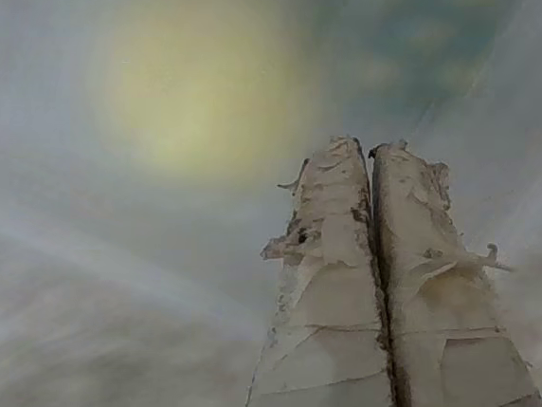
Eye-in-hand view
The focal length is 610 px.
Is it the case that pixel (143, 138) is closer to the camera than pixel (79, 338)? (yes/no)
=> Yes
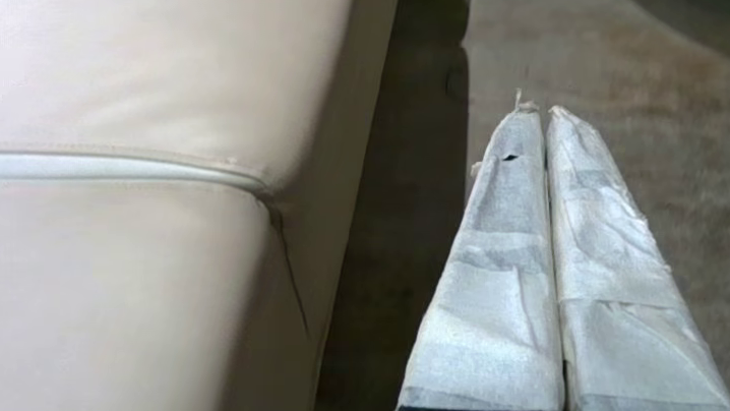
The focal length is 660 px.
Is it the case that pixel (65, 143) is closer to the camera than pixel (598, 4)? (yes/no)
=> Yes
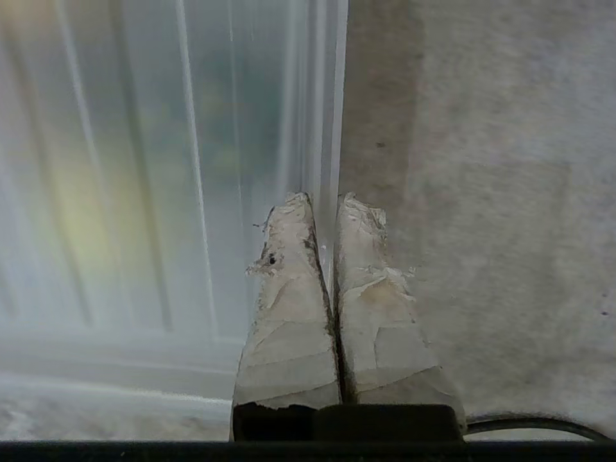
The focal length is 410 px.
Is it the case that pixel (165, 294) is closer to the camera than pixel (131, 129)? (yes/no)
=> No
